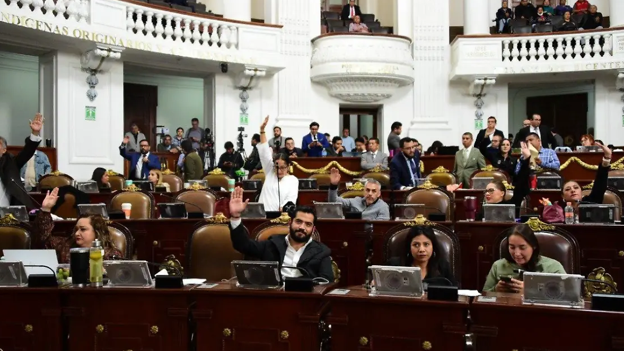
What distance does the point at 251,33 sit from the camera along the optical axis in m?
12.5

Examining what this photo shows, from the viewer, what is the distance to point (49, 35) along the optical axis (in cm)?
1001

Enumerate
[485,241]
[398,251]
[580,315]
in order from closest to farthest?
1. [580,315]
2. [398,251]
3. [485,241]

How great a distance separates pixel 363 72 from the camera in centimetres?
1290

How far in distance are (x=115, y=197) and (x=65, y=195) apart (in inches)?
17.1

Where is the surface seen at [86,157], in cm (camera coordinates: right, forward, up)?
(-368, 1076, 29)

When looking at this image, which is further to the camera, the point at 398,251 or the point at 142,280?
the point at 398,251

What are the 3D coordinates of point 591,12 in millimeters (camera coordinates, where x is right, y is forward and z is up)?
(5553, 13106, 3244)

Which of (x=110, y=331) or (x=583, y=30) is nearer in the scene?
(x=110, y=331)

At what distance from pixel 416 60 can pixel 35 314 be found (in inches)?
453

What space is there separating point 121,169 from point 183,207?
6250 mm

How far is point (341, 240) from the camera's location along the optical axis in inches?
206

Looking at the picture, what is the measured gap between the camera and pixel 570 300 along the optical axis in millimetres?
2713

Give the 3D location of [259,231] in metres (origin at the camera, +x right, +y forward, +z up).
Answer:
(-0.34, 4.36, -0.37)

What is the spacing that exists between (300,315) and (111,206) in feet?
11.4

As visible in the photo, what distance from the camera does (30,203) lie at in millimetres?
5496

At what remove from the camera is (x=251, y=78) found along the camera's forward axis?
1280 cm

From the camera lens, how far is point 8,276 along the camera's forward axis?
3.24 metres

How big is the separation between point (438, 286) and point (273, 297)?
74 cm

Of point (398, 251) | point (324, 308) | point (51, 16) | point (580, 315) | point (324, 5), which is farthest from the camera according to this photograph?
point (324, 5)

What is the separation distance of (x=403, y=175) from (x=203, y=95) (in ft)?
23.6

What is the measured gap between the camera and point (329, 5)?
15412 mm
